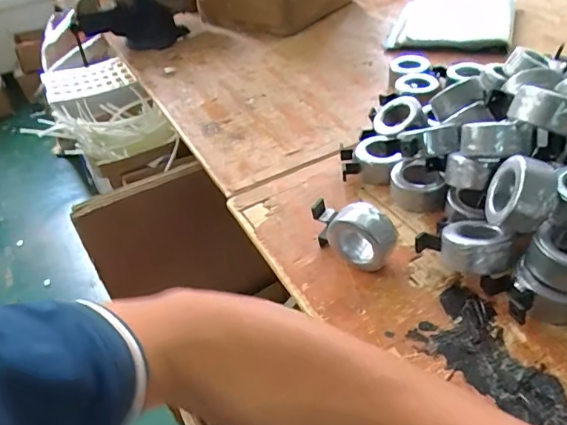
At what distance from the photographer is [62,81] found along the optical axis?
7.156 feet

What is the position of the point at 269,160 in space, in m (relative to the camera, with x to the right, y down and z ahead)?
(-0.022, -0.080, 0.711)

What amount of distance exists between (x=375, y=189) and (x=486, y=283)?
0.670 ft

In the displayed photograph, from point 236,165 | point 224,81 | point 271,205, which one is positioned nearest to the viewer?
point 271,205

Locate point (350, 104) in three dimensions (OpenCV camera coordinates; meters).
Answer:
(0.123, -0.197, 0.839)

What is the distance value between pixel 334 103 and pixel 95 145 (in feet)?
2.38

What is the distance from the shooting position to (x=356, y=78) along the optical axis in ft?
2.98

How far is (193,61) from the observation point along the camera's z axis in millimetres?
1057

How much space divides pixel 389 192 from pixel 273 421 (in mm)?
424

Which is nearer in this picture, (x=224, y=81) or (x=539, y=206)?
(x=539, y=206)

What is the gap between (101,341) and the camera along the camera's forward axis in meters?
0.23

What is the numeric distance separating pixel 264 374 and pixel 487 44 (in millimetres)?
885

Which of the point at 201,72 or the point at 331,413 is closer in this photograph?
the point at 331,413

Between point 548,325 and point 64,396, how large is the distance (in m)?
0.42

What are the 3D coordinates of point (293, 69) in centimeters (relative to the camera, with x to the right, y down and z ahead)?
(2.2, -30.5, 98.8)

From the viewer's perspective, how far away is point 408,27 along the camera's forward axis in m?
1.03

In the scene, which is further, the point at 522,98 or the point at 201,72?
the point at 201,72

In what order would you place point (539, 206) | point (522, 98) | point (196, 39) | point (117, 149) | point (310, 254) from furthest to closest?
point (117, 149)
point (196, 39)
point (310, 254)
point (522, 98)
point (539, 206)

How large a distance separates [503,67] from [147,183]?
60.1 centimetres

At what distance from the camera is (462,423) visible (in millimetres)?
191

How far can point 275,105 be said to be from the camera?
0.85 meters

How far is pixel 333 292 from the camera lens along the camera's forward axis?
50.3 centimetres

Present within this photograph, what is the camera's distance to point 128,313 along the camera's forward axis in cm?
27.2
